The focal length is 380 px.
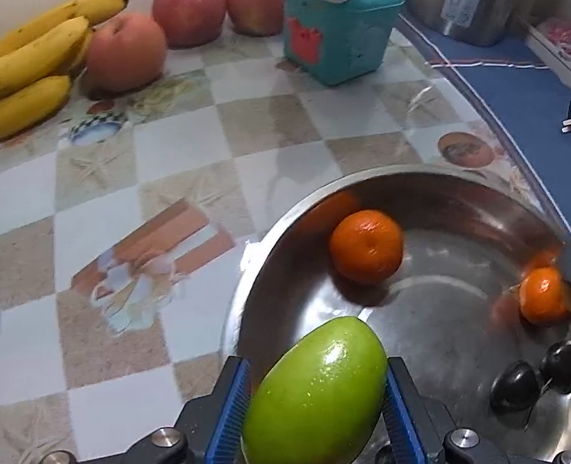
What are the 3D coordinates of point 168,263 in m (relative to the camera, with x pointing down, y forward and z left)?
(0.018, 0.220, 0.070)

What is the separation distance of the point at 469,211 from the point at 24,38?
0.413 metres

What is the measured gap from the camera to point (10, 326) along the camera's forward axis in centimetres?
19.3

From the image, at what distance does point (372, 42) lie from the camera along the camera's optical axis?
0.290m

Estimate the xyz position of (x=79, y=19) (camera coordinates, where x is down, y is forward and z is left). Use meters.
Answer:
(-0.196, 0.268, 0.188)

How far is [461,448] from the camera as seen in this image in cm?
6.7

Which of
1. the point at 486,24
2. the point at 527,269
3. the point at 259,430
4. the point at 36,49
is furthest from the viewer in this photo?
the point at 486,24

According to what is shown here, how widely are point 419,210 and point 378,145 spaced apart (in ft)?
0.230

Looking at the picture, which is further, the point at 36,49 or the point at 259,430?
the point at 36,49

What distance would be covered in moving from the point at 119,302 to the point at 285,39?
0.856ft

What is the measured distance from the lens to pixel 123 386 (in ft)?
0.594

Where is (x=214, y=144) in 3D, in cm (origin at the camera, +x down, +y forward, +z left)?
(-6.4, 26.8, 5.2)

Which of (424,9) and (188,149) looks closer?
(188,149)

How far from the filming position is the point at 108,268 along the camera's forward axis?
0.217 metres

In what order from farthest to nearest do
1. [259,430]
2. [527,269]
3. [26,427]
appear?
[527,269]
[26,427]
[259,430]

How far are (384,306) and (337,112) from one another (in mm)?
163

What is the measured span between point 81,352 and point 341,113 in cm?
25.3

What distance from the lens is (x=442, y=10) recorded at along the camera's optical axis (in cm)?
37.5

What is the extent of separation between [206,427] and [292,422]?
2.3cm

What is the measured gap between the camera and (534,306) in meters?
0.189

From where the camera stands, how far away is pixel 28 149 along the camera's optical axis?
267 mm

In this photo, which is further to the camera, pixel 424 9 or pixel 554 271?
pixel 424 9

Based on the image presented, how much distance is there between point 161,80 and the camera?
31.3cm
